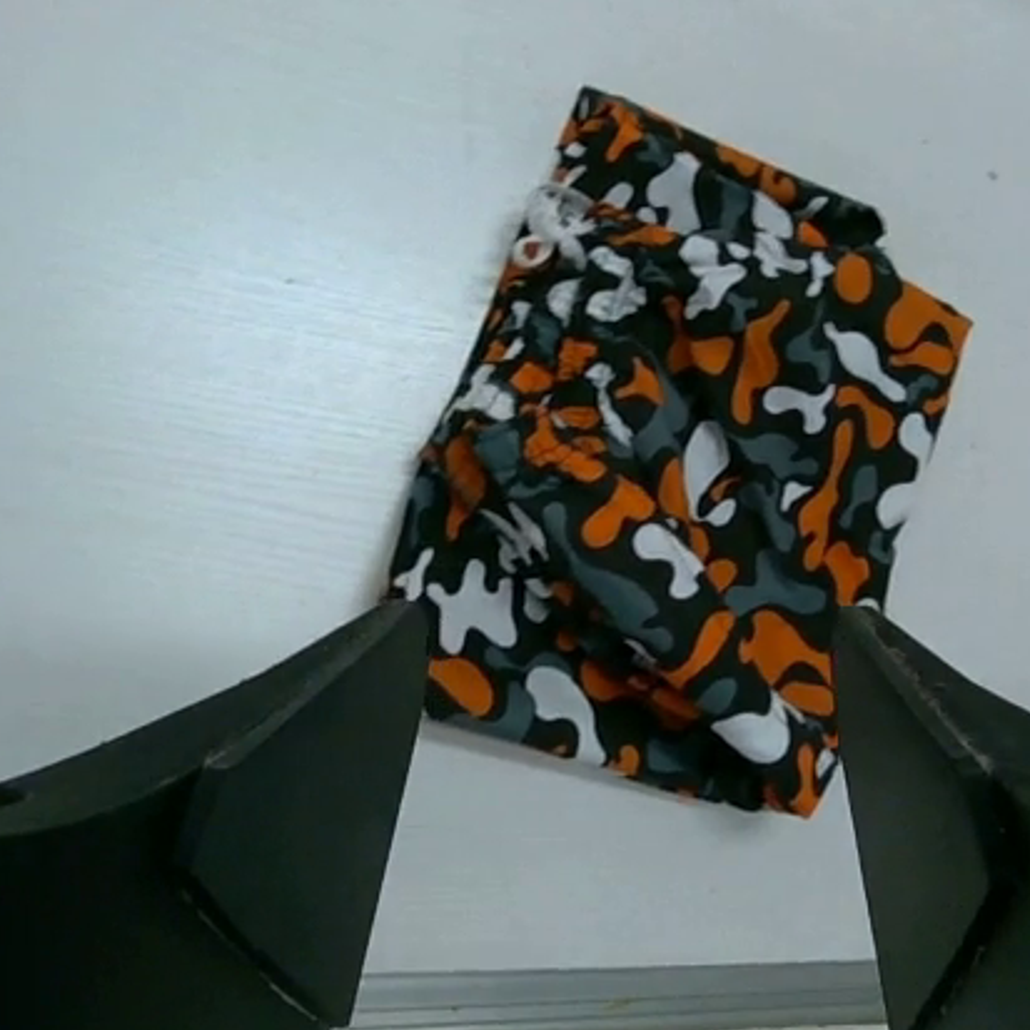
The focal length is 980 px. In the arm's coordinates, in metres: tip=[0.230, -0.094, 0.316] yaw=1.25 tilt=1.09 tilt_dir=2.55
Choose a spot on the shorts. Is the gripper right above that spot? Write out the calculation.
Shorts: at (679, 442)
Spot straight below the gripper: (320, 642)
Error right in the image ≈ 0.157 m
Error up in the image ≈ 0.098 m
Image right, in the arm's axes = (cos(yaw), sin(yaw)) = (cos(1.25), sin(1.25)) = (0.315, 0.949)
Image up, in the arm's axes = (-sin(yaw), cos(yaw)) = (-0.949, 0.315)
Move = error right · image right + error up · image up = 0.157 · (0.315, 0.949) + 0.098 · (-0.949, 0.315) = (-0.044, 0.180) m
Goal = tip + move = (0.230, -0.094) + (-0.044, 0.180) = (0.186, 0.086) m
Length of the move = √((-0.044)² + 0.180²) = 0.185 m
Lined up (within 0.02 m)? 0.185 ≥ 0.02, so no
